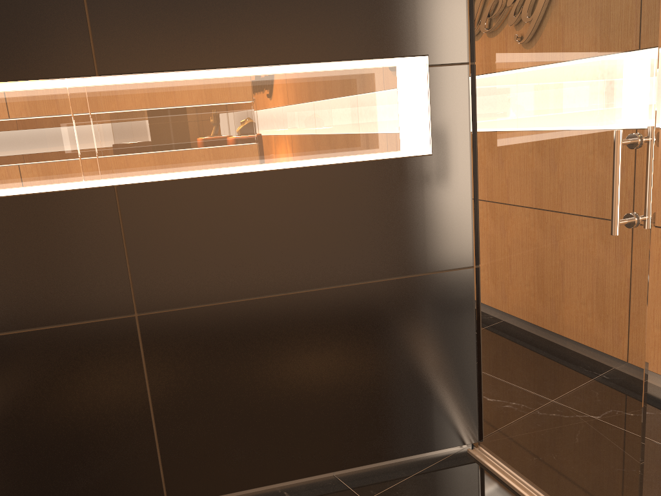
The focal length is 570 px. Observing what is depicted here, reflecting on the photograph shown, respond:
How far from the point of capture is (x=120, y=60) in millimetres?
2091

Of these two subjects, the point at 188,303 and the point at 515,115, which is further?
the point at 188,303

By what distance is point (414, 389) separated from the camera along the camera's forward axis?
2.63m

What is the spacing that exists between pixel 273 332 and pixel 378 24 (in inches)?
52.2

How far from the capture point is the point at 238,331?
2.40 meters

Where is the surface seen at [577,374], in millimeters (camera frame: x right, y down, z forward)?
(902, 463, 2091)

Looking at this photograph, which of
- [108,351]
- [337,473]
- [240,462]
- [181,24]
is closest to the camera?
[181,24]

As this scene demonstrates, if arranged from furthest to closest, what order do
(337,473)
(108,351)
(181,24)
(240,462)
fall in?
(337,473) → (240,462) → (108,351) → (181,24)

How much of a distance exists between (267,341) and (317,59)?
117cm

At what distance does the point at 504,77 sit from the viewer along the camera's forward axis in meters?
2.19

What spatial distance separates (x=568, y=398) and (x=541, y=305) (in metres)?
0.36

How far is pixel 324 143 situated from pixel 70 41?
100cm

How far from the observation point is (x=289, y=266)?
7.83 ft

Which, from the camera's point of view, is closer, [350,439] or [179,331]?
[179,331]

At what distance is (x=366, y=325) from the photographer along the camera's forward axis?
2.52 meters

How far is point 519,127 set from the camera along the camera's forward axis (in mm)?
2164

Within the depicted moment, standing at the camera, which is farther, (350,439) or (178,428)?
(350,439)

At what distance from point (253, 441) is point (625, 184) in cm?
179

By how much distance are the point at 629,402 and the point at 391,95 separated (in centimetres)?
143

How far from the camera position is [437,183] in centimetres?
246

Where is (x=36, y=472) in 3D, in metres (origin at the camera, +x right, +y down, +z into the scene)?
(-1.20, 0.91, 2.33)

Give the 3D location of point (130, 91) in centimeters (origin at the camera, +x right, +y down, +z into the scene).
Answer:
(-74, -58, 212)

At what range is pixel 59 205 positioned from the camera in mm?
2144
